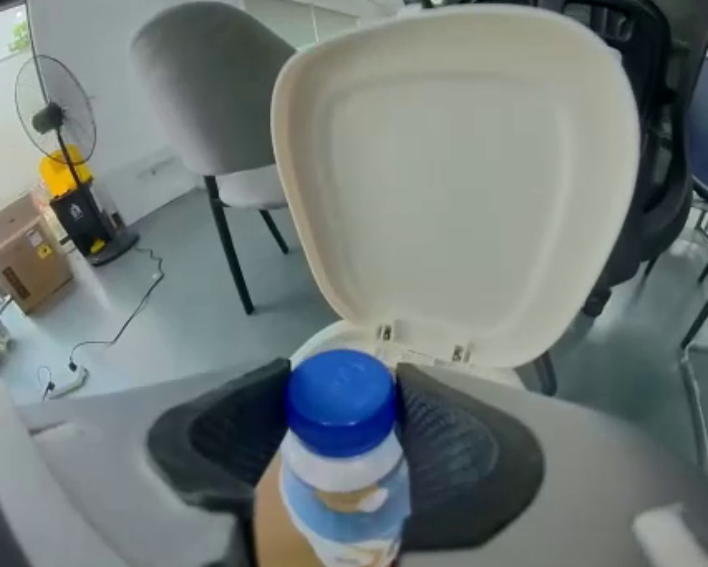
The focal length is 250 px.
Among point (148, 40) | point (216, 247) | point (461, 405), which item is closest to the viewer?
point (461, 405)

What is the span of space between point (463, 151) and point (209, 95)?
365 mm

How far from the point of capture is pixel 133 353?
2.502 ft

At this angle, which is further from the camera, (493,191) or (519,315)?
(519,315)

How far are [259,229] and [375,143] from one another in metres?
1.329

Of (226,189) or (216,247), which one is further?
(216,247)

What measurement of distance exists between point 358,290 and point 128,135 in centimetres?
276.8

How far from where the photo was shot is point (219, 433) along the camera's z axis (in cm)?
7.0

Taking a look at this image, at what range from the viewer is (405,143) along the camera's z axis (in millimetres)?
112

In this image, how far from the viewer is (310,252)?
199 mm

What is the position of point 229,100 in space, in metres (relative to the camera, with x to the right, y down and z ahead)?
(-0.179, -0.257, 0.273)

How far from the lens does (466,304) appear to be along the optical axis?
0.572 feet

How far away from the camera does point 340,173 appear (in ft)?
0.462

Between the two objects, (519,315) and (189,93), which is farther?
(189,93)

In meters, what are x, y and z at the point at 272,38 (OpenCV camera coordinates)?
(-0.108, -0.321, 0.227)

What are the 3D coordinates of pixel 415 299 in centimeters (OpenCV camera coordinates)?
(4.8, 1.3, 19.7)

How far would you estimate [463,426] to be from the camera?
72mm

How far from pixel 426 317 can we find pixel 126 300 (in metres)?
1.434

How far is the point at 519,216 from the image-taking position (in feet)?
0.367

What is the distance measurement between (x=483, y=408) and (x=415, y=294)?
126 millimetres

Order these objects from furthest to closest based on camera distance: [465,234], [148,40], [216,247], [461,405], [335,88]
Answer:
[216,247] → [148,40] → [465,234] → [335,88] → [461,405]

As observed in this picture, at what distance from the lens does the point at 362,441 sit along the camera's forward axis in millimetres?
93

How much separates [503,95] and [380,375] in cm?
12.6
